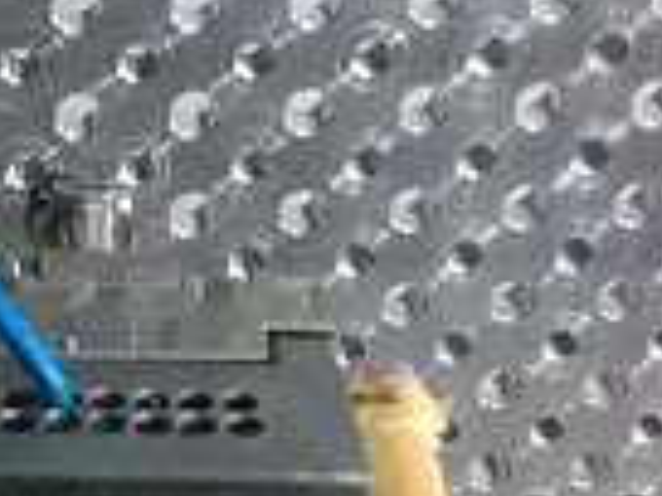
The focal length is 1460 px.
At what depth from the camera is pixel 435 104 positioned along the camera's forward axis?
0.854 feet

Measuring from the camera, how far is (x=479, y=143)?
0.266m

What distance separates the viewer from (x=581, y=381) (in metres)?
0.295

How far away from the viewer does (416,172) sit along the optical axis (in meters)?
0.265

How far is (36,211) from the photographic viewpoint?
0.254m

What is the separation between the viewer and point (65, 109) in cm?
24.8

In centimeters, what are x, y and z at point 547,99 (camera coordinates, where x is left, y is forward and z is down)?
(-3.7, 26.5, -2.6)

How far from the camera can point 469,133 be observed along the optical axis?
264mm

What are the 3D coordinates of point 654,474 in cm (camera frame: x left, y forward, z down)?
(-6.3, 31.0, 4.5)

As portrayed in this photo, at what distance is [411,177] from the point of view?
26.6 centimetres
